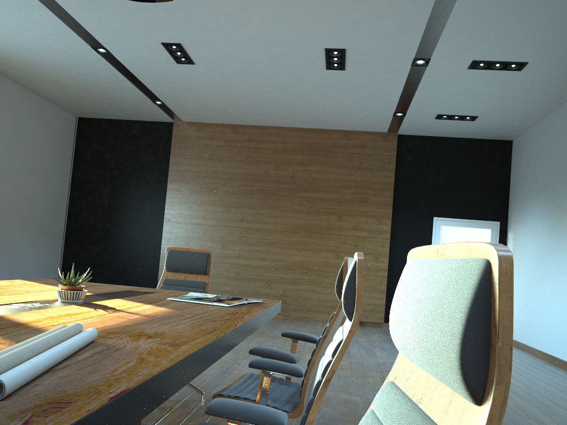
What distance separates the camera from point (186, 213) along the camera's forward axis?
9702mm

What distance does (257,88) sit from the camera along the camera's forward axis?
7575 mm

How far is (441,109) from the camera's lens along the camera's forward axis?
7816 millimetres

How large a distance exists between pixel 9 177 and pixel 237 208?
13.0ft

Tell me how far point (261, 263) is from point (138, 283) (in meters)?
2.52

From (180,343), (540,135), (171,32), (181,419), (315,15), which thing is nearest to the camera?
(180,343)

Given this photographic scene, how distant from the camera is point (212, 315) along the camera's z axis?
2292mm

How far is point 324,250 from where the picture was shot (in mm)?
9354

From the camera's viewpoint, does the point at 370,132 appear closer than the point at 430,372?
No

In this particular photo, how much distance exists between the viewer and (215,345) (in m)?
1.63

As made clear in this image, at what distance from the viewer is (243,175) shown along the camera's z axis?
9.62 m

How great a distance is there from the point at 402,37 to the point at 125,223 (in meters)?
6.63

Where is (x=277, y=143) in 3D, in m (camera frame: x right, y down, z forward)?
(-0.11, -1.79, 9.59)

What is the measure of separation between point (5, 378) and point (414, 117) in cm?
829

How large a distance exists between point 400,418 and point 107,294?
7.98 ft

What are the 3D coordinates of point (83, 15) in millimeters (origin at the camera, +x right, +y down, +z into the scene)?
(-2302, -2538, 5656)

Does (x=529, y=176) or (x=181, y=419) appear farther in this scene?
(x=529, y=176)

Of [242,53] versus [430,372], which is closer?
[430,372]

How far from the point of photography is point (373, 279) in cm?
921

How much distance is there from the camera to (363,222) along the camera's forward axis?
930 cm

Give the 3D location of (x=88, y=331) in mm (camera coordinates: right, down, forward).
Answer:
(-541, 268, 1359)

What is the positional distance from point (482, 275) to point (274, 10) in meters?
5.18

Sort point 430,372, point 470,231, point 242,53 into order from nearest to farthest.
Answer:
point 430,372 < point 242,53 < point 470,231
